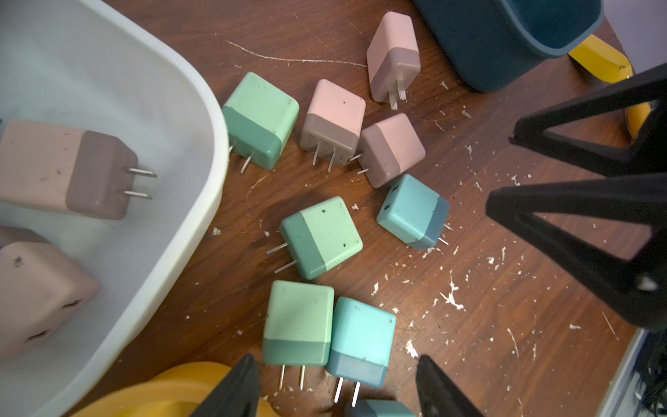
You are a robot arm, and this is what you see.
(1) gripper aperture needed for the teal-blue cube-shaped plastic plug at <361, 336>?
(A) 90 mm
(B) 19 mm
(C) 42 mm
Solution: C
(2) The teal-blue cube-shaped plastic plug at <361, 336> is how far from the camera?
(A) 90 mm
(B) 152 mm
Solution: B
